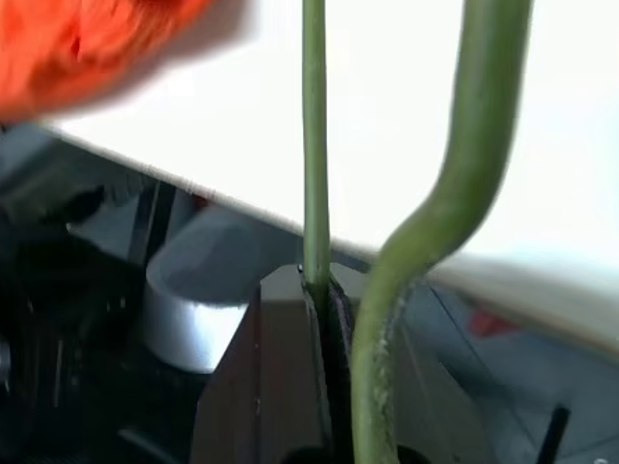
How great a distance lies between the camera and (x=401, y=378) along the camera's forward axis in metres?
0.068

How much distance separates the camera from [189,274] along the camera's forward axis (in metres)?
0.281

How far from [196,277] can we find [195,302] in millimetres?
16

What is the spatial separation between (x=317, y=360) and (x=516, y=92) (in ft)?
0.127

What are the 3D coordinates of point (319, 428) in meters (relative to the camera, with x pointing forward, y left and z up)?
(0.060, -0.001, -0.021)

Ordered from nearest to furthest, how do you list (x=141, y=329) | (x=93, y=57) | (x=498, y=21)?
(x=498, y=21), (x=93, y=57), (x=141, y=329)

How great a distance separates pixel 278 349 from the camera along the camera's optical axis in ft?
0.229

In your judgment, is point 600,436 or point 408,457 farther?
point 600,436

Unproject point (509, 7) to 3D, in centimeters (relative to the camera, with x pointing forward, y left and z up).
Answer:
(4.4, -1.6, 1.8)

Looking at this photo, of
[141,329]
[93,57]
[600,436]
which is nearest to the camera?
[93,57]

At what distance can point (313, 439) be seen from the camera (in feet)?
0.192

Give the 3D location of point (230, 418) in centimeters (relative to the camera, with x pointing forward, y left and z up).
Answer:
(6.3, 0.9, -2.2)

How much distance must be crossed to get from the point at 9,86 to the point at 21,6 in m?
0.024

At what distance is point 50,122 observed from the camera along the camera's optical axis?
0.561 feet

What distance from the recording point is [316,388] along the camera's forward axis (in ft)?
0.212

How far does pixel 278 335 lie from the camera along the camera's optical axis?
7.2 cm

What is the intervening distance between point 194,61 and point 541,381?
2.879 feet

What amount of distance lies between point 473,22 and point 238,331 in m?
0.049

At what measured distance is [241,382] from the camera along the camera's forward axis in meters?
0.067

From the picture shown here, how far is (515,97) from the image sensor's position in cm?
4.7

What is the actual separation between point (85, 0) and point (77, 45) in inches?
0.51

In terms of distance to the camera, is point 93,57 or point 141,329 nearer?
point 93,57

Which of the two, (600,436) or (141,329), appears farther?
(600,436)
